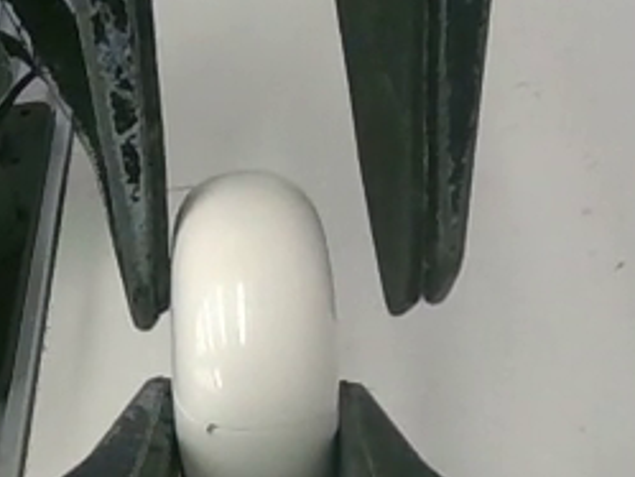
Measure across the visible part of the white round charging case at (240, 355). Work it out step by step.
Real span ≈ 2.0 cm
Edges: (172, 355), (337, 355)
Span in the image = 337 - 172 = 165 px
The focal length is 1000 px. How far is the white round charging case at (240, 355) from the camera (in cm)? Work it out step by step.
Distance from the camera = focal length · real span / span in the image = 1000 · 2.0 / 165 = 12.1 cm
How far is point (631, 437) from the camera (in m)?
0.398
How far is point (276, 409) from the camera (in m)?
0.115
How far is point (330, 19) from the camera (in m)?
0.599
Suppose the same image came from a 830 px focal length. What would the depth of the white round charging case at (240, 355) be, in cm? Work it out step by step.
Distance from the camera = focal length · real span / span in the image = 830 · 2.0 / 165 = 10.1 cm
